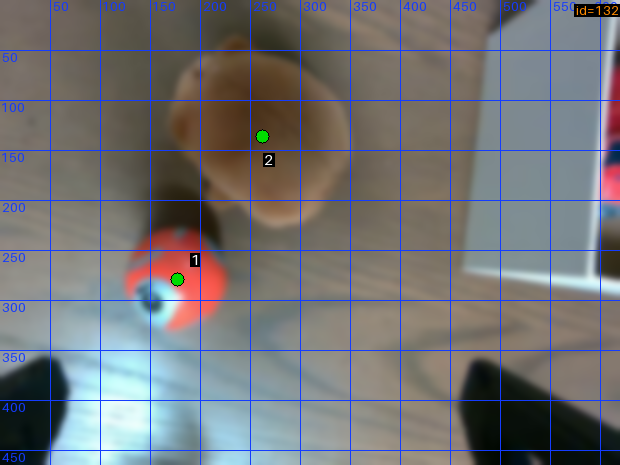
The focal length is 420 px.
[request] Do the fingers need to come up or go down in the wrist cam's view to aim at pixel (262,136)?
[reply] Shift up.
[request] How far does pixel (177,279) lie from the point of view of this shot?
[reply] Pixel (177,279) sits about 0.221 m away.
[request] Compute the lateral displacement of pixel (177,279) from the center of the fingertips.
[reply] 0.041 m to the left to line up with pixel (177,279).
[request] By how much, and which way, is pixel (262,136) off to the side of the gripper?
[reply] Should be 0.003 m to the right.
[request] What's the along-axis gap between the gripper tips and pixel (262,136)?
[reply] Approx. 0.143 m.
